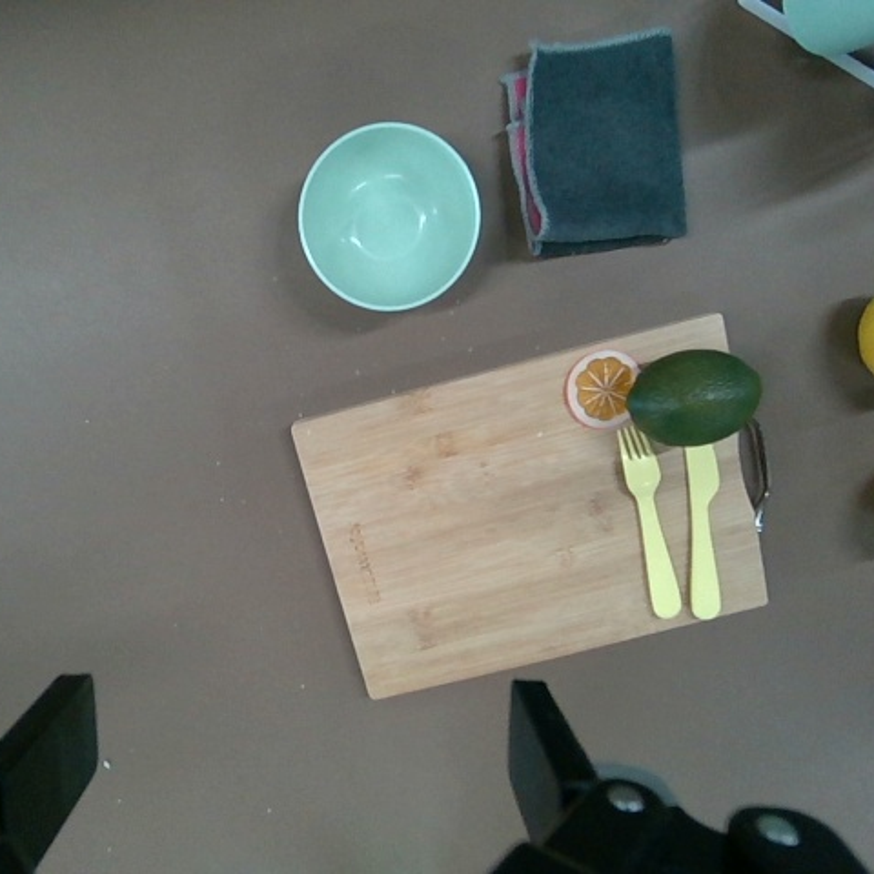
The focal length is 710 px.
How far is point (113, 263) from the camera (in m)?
0.53
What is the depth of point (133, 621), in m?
0.58
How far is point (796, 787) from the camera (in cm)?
60.0
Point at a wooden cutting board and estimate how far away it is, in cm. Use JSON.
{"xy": [479, 523], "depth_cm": 54.5}
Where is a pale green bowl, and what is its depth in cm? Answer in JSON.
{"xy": [390, 204], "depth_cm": 50.0}
